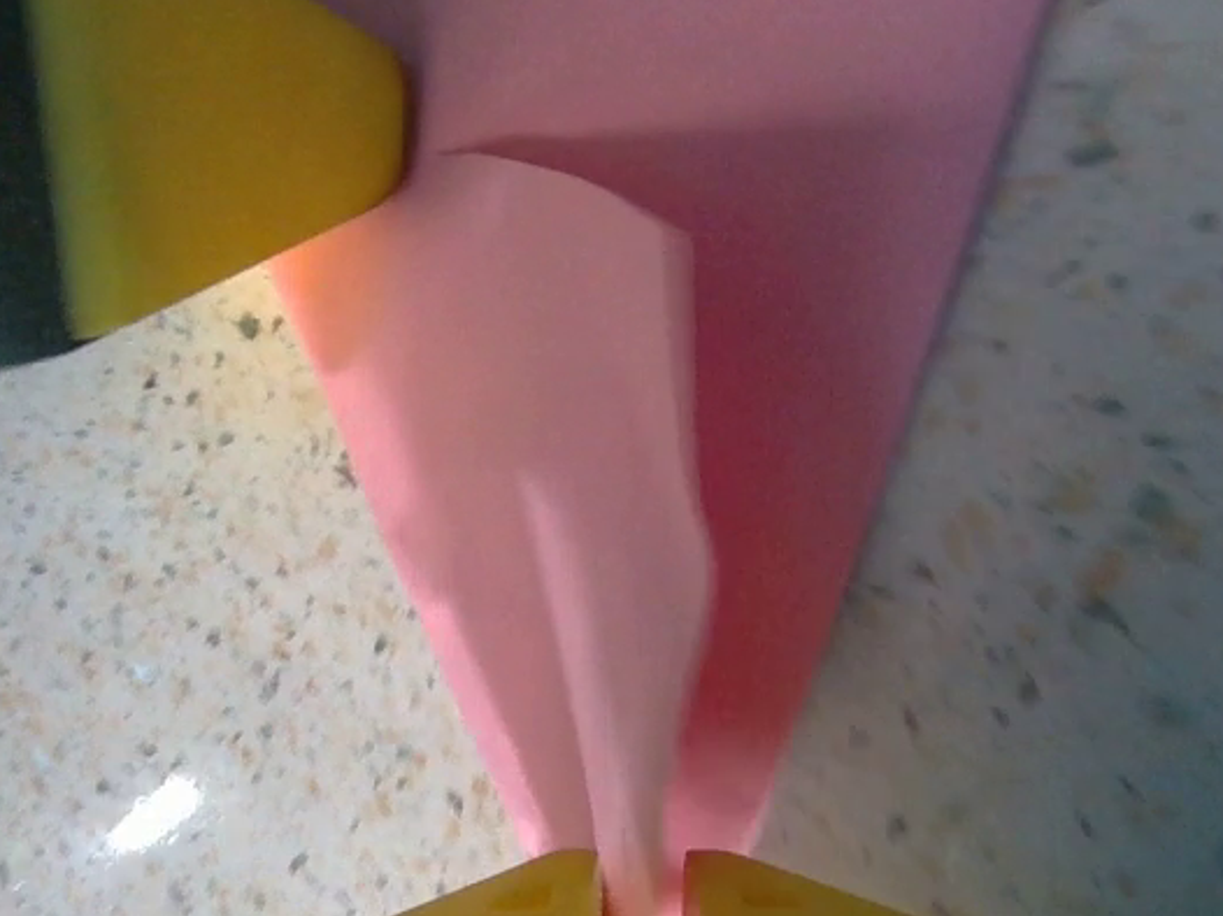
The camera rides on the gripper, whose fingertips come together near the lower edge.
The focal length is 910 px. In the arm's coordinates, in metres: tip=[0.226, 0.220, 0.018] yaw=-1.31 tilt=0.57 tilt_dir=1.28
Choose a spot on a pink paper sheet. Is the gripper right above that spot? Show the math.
Pink paper sheet: pixel (582, 419)
Where the gripper would land: (660, 878)
Error right in the picture ≈ -0.010 m
Error up in the picture ≈ 0.048 m
Picture right, in the arm's axes = (cos(yaw), sin(yaw)) = (cos(-1.31), sin(-1.31)) = (0.258, -0.966)
Picture up, in the arm's axes = (-sin(yaw), cos(yaw)) = (0.966, 0.258)
Move = error right × picture right + error up × picture up = -0.010 × (0.258, -0.966) + 0.048 × (0.966, 0.258) = (0.044, 0.022) m
New position = tip + move = (0.226, 0.220) + (0.044, 0.022) = (0.270, 0.242) m
Length of the move = √(0.044² + 0.022²) = 0.049 m
Lined up (within 0.02 m)? 0.049 ≥ 0.02, so no
